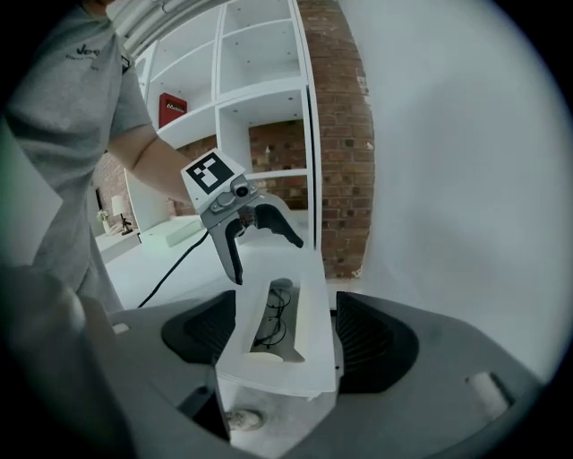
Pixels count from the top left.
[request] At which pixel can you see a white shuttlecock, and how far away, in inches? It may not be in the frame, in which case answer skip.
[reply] skip
[request] So how far away from us is the case in this picture? It may not be in the frame, in which case answer skip.
[reply] 7.5 inches or so.
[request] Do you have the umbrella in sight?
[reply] No
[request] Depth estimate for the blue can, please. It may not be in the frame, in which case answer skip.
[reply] skip
